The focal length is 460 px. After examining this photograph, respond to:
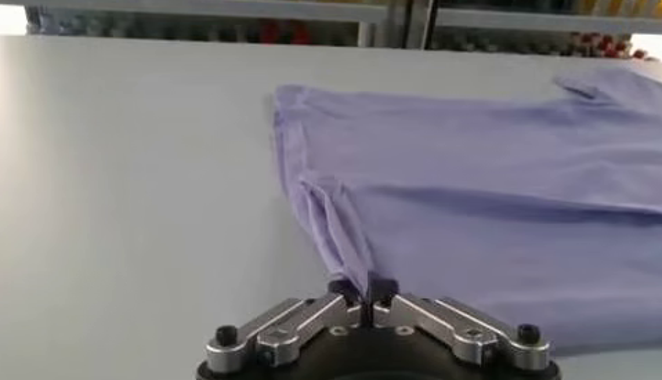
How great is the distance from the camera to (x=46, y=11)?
1.150 m

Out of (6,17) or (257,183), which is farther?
(6,17)

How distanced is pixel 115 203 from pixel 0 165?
0.094 meters

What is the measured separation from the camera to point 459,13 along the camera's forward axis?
42.21 inches

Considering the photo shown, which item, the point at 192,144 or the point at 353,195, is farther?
the point at 192,144

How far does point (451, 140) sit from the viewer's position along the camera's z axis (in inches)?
15.16

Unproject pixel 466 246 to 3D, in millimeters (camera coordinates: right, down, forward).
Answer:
(83, 35, 281)

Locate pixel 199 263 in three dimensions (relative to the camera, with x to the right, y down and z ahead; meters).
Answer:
(-0.073, 0.041, 0.255)

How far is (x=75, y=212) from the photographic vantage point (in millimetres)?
278

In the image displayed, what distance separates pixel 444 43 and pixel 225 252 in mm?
1188

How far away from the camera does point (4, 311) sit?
0.717 feet

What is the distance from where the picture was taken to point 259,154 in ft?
1.146

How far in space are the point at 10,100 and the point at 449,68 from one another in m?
0.446

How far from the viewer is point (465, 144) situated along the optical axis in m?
0.380

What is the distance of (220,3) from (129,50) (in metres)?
0.542

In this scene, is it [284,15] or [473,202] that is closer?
[473,202]

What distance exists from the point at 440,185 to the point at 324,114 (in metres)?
0.143

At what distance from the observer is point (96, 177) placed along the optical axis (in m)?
0.308

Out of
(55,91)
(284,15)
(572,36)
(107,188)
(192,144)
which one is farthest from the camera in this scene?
(572,36)

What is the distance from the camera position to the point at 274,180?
0.325 m

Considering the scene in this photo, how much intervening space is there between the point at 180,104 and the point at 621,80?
0.514 meters

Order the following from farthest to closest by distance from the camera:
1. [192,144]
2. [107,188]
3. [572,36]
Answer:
[572,36], [192,144], [107,188]

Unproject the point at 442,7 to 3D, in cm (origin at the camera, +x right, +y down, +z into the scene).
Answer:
(26.8, -43.4, 106.9)
